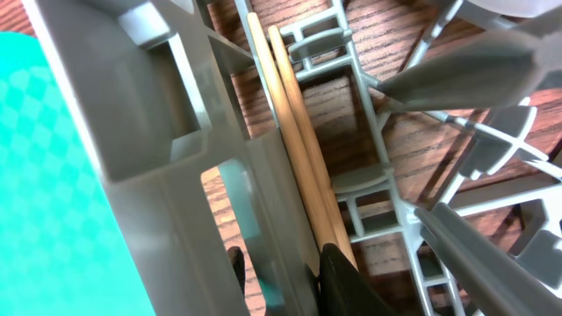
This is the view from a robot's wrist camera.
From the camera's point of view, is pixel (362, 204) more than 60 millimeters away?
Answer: yes
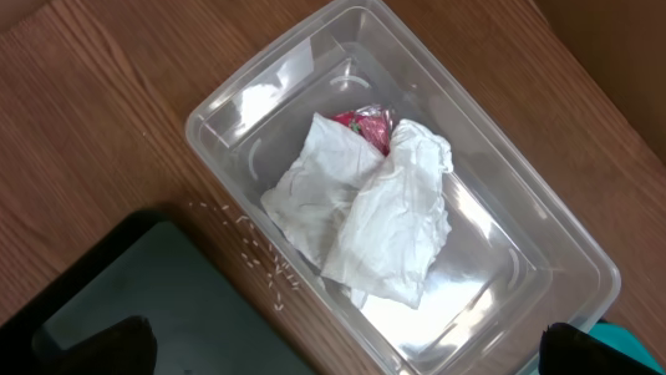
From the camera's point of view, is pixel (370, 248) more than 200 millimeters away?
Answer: yes
